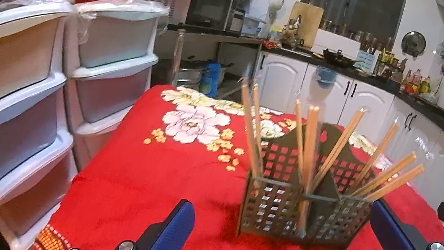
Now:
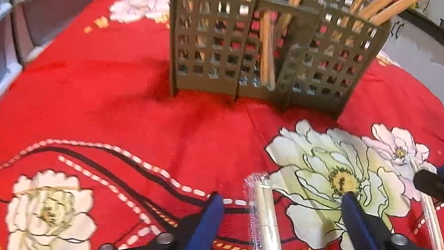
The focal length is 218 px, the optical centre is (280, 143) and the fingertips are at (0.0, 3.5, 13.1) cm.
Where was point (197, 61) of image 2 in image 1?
[256, 220]
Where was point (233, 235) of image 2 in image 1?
out of view
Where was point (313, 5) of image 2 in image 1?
[333, 194]
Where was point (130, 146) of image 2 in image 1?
out of view
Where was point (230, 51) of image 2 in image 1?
[279, 218]
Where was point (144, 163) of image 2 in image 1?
out of view
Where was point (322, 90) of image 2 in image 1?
[335, 236]
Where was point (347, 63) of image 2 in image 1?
[352, 223]
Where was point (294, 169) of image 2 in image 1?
out of view
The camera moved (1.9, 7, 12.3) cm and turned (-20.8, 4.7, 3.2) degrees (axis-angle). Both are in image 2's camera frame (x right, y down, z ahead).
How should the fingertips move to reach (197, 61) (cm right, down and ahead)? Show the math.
Match in image 1: (256, 220)
Lens distortion: too large to triangulate
Depth: about 16.3 cm
Right of the camera: about -7.0 cm
Down from the camera: about -6.9 cm
Offset = (right, down, depth) - fingertips = (-7.0, -6.9, 16.3) - (0.0, 3.5, 13.1) = (-7.0, -10.4, 3.2) cm
If I closed now, would that point be between the fingertips? no
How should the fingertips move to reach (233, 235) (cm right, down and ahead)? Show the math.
Match in image 1: out of view, so can't triangulate
Depth: about 11.2 cm
Right of the camera: about -2.6 cm
Down from the camera: about 5.2 cm
Offset = (right, down, depth) - fingertips = (-2.6, 5.2, 11.2) - (0.0, 3.5, 13.1) = (-2.6, 1.7, -1.9) cm
If I closed now, would that point be between the fingertips? maybe
